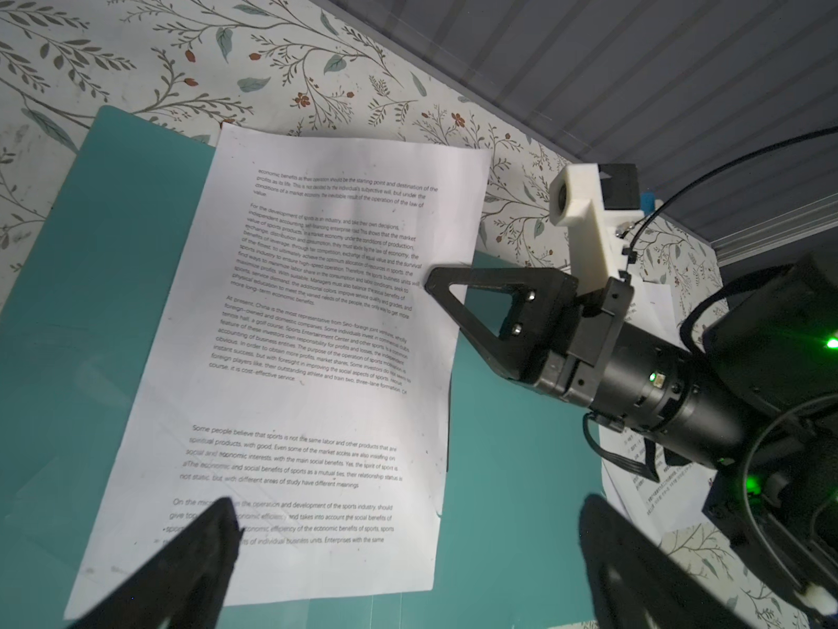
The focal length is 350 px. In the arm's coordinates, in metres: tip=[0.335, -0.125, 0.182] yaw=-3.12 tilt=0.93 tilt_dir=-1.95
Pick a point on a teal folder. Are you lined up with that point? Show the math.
Teal folder: pixel (0, 514)
Where the gripper would land, going straight down: (286, 485)
Offset right in the picture ≈ -0.133 m
Offset up in the picture ≈ -0.008 m
Picture right, in the arm's axes = (cos(yaw), sin(yaw)) = (cos(-3.12), sin(-3.12)) = (-1.000, -0.022)
Picture up, in the arm's axes = (-sin(yaw), cos(yaw)) = (0.022, -1.000)
Move = offset right × picture right + offset up × picture up = -0.133 × (-1.000, -0.022) + (-0.008) × (0.022, -1.000) = (0.133, 0.011) m
New position = tip + move = (0.335, -0.125) + (0.133, 0.011) = (0.468, -0.114) m
Length of the move = √(0.133² + 0.011²) = 0.133 m
Lined up (within 0.02 m)? 0.133 ≥ 0.02, so no
